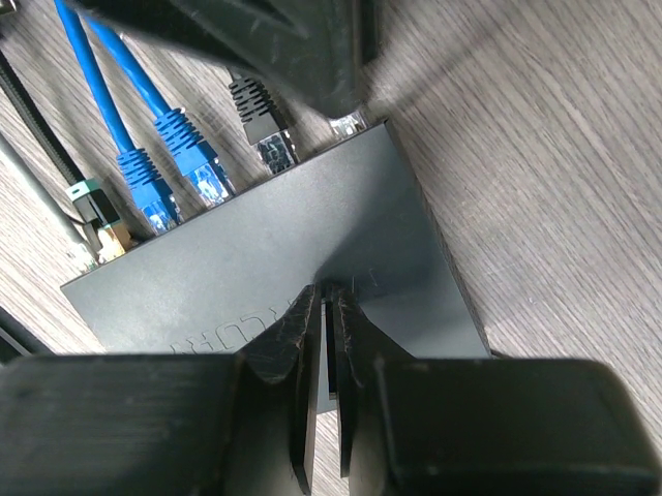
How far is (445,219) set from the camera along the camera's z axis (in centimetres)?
15.8

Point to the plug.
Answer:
[349, 124]

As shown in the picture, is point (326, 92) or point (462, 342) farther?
point (462, 342)

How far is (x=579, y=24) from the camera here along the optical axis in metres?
0.12

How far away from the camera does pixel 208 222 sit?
149mm

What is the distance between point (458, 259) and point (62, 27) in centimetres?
18.2

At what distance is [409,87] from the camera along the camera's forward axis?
14.1cm

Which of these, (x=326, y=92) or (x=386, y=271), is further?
(x=386, y=271)

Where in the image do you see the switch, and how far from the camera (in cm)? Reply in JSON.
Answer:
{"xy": [300, 258], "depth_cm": 14.8}

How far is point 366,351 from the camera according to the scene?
8.5cm

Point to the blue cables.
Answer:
(155, 176)

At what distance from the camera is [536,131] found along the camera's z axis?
13.9cm

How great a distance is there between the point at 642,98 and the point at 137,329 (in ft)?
0.68

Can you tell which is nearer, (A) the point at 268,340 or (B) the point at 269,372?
(B) the point at 269,372

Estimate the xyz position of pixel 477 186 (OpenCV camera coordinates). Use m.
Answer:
(0.054, -0.023, 0.150)

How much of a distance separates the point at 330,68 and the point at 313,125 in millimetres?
48

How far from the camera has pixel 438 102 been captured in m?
0.14

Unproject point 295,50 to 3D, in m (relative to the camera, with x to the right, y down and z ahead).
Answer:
(-0.009, -0.050, 0.102)

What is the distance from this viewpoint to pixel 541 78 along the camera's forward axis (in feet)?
0.43
